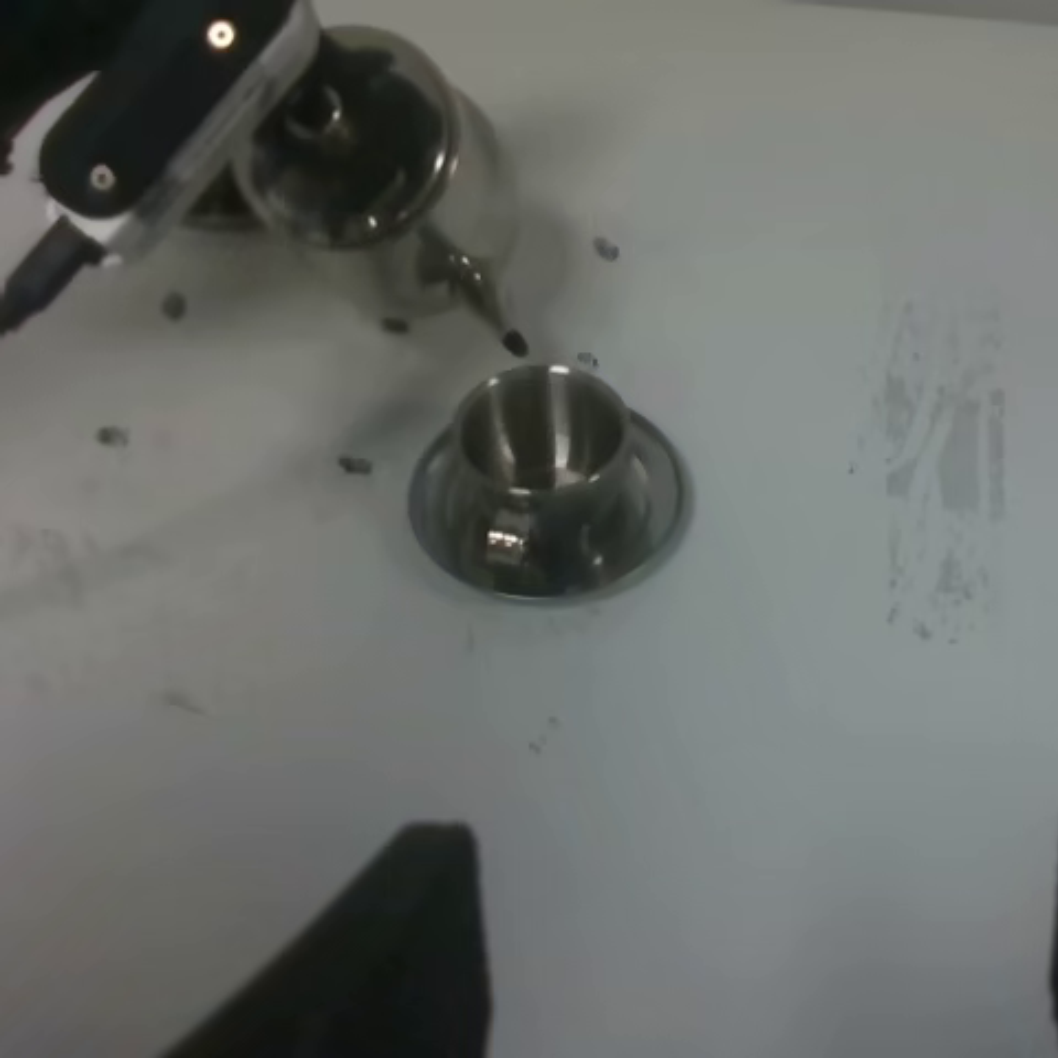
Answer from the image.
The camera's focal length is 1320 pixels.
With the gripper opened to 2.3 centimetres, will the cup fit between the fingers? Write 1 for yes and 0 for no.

0

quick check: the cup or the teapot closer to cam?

the teapot

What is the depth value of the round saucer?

~45.2 centimetres

